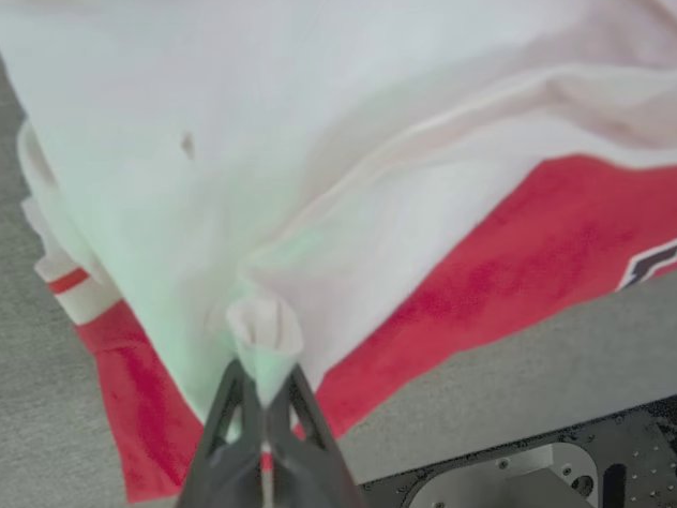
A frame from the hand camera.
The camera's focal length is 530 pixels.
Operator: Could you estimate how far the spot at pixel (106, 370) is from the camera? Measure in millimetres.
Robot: around 137mm
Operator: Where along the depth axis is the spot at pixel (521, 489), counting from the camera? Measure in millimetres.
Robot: around 414mm
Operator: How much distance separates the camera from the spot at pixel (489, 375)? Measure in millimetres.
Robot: around 178mm
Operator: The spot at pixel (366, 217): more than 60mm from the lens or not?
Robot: yes
